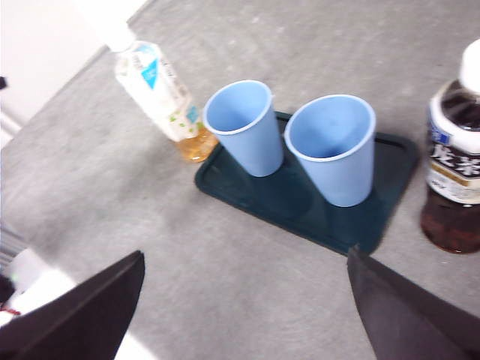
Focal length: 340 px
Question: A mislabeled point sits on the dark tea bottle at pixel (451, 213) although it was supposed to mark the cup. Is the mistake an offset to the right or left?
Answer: right

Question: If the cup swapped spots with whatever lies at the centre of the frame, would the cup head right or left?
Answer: left

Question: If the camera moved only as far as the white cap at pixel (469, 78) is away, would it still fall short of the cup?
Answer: yes

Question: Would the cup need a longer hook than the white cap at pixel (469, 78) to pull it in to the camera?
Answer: yes

